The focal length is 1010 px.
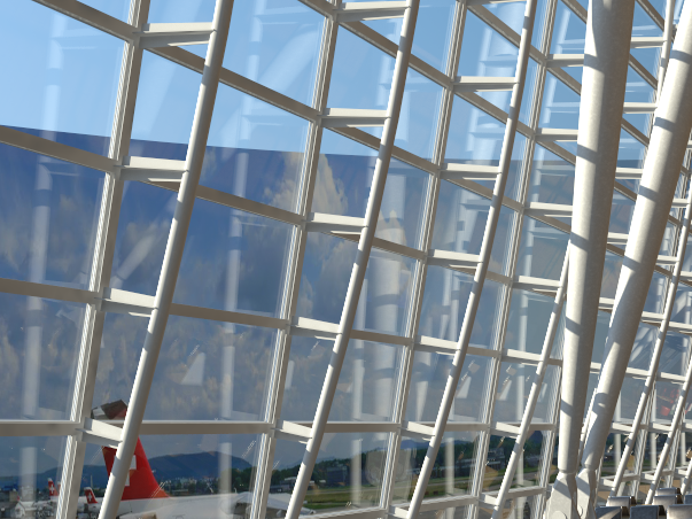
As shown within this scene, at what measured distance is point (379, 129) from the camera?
12.0m

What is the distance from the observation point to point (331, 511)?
11896mm

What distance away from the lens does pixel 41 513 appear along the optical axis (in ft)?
27.1

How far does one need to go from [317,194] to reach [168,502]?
3.69 m

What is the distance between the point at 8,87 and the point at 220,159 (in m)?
2.47

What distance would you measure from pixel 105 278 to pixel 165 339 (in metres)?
1.03

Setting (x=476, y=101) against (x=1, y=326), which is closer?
(x=1, y=326)

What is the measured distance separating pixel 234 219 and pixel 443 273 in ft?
14.5

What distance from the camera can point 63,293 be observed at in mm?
8198

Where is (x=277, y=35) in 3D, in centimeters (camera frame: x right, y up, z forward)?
(-69, 222, 1032)

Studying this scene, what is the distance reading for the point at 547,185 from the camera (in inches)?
639

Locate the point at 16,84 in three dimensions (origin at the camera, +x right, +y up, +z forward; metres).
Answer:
(-2.49, 1.31, 7.79)

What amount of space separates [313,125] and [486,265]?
10.0 ft

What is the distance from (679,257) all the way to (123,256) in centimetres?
1336

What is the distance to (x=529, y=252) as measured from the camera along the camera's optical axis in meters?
15.9

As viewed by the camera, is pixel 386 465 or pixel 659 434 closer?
pixel 386 465

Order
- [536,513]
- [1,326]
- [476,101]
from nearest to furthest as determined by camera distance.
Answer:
1. [1,326]
2. [476,101]
3. [536,513]

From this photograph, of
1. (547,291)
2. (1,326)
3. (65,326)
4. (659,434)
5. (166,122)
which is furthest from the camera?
(659,434)

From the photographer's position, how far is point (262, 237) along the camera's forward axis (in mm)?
10384

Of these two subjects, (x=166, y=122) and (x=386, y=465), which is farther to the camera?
(x=386, y=465)

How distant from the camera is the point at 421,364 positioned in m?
13.4

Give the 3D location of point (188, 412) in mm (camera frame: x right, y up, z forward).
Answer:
(-1518, -1479, 9668)

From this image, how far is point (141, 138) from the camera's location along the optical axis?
8898mm
